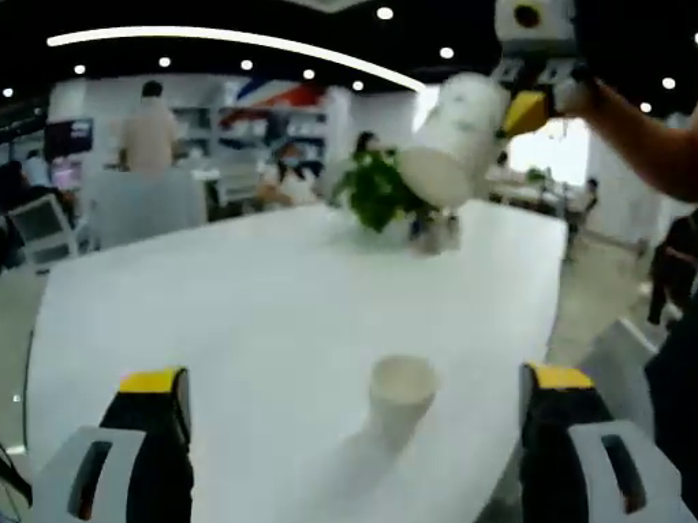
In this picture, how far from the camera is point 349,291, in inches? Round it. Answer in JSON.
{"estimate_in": 26}
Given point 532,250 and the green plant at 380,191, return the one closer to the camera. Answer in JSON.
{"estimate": "green plant at 380,191"}
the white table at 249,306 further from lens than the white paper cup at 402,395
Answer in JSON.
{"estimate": true}
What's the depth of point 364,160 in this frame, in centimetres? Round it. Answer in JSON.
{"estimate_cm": 89}
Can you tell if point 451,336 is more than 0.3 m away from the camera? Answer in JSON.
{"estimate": true}
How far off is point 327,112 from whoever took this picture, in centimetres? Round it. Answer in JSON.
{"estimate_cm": 593}
